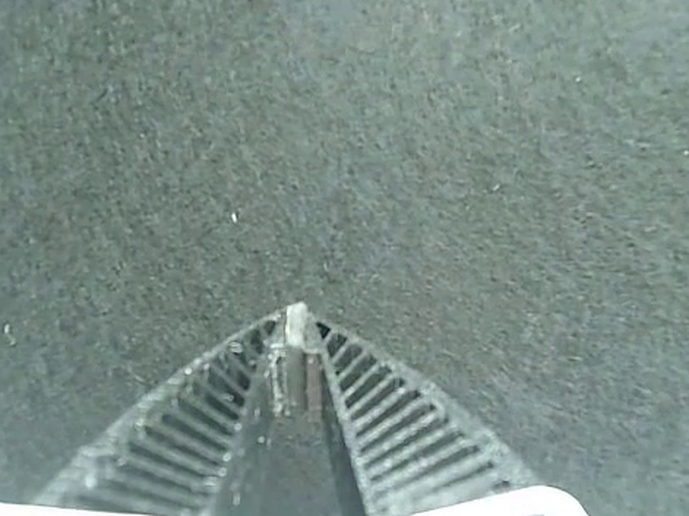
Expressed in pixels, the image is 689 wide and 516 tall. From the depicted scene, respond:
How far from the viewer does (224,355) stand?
11.0cm

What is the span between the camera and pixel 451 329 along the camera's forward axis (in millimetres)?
134

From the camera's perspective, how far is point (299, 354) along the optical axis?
0.382ft

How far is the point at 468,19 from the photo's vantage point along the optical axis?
13.2 centimetres

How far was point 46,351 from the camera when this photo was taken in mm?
149

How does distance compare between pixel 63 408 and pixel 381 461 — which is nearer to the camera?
pixel 381 461

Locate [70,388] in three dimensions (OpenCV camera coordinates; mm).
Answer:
(-59, 28, 148)

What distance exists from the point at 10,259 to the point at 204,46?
0.064m

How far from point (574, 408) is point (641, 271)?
0.097 ft

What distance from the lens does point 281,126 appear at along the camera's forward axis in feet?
0.454

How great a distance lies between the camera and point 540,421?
0.433 feet

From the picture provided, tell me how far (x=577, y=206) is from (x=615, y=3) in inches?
1.61

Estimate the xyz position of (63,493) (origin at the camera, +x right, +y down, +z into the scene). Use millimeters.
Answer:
(-33, 28, 82)

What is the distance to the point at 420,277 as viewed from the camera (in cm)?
13.4

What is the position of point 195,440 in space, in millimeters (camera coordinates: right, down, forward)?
(-20, 25, 93)

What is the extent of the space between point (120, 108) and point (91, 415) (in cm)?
6.7

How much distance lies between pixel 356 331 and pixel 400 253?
1.8cm

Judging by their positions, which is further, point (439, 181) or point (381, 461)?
point (439, 181)

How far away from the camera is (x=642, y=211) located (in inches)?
5.04

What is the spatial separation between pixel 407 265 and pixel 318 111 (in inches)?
1.46
